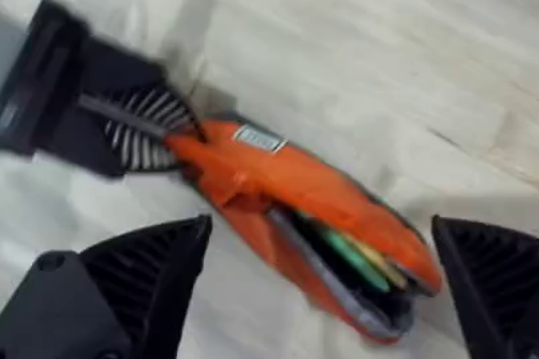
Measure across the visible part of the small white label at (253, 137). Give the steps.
True size: about 3.8 cm
Edges: (236, 131), (282, 147)
Size in pixels = sqrt((282 - 236)^2 + (147 - 131)^2) = 49 px
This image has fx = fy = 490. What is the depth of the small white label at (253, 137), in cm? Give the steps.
Depth = focal length * true size / size in pixels = 490 * 3.8 / 49 = 38.0 cm
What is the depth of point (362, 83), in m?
0.416
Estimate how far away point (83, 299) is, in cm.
12.8
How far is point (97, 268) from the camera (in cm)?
14.5
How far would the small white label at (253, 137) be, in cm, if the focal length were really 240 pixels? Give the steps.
Depth = focal length * true size / size in pixels = 240 * 3.8 / 49 = 18.6 cm
